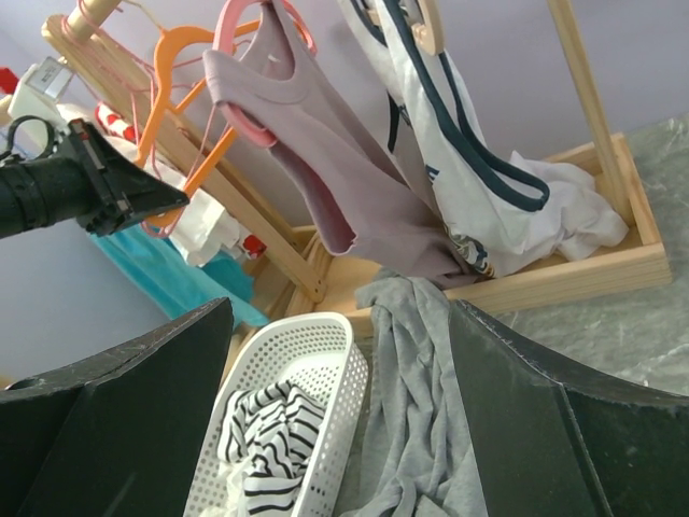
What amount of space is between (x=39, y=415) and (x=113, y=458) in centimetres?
2.3

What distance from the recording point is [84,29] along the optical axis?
524mm

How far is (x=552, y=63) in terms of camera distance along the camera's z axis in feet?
2.03

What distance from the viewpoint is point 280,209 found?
1001 mm

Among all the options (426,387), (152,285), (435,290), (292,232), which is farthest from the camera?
(292,232)

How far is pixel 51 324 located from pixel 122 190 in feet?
1.82

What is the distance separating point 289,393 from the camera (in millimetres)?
591

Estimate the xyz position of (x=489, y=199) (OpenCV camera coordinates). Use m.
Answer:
(0.140, -0.058, 0.433)

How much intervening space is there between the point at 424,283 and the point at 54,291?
715mm

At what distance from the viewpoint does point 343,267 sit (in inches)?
33.50

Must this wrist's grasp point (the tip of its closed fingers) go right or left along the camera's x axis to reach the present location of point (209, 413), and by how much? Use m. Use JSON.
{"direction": "left", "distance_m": 0.038}

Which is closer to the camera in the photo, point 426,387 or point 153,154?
point 426,387

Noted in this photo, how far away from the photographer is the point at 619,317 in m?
0.47

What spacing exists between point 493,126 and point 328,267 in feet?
1.35

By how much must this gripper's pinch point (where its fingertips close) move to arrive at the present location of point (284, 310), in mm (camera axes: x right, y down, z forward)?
(-128, 88, 681)

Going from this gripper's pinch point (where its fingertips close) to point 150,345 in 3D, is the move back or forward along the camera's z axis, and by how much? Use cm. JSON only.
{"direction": "back", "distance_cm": 5.1}

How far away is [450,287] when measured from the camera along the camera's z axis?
583mm

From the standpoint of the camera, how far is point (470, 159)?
403mm

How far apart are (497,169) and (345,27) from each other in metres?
0.41

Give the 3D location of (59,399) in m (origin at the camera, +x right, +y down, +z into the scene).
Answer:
(-0.045, 0.022, 0.064)

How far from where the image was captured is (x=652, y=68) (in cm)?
58.8

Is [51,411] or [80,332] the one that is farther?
[80,332]

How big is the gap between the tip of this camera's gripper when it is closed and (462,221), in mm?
344

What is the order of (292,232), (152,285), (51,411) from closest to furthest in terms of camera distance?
1. (51,411)
2. (152,285)
3. (292,232)

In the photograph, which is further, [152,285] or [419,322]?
[152,285]

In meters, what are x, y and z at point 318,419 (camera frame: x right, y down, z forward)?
(-0.044, 0.206, 0.534)

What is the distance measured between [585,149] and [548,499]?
25.35 inches
